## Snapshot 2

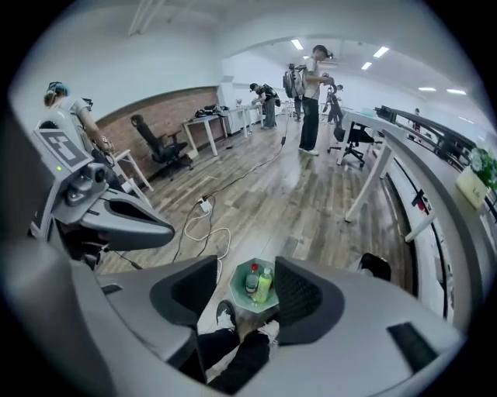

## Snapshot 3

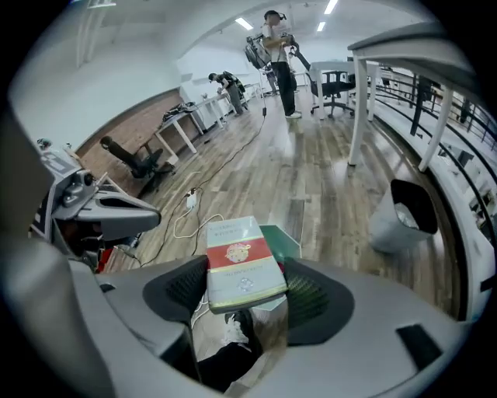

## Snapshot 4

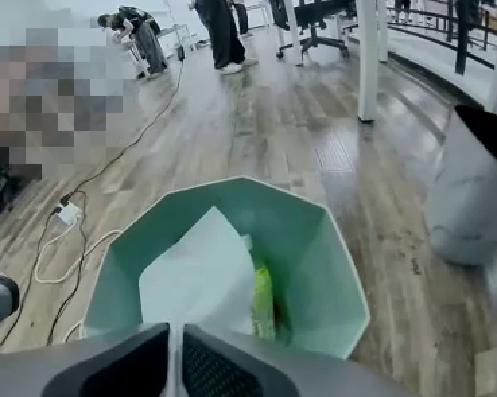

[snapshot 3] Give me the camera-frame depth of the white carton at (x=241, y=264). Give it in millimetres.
82 millimetres

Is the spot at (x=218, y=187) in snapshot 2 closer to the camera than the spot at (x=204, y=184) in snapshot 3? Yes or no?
No

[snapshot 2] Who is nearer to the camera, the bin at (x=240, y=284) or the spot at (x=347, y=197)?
The bin at (x=240, y=284)

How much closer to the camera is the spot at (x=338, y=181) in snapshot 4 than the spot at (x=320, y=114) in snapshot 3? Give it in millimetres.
581 millimetres

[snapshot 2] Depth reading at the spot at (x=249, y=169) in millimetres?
1559 millimetres

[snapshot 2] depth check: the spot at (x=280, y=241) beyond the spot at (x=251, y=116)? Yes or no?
No

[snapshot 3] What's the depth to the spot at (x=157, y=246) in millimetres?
819 millimetres

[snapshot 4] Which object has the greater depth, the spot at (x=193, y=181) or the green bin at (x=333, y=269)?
The spot at (x=193, y=181)

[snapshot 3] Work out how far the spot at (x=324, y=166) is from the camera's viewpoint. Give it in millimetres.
739 millimetres

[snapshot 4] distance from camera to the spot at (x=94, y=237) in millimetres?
558 millimetres

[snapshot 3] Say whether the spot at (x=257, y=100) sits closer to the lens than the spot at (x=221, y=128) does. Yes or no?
No

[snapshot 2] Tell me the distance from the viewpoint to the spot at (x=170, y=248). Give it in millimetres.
857 millimetres

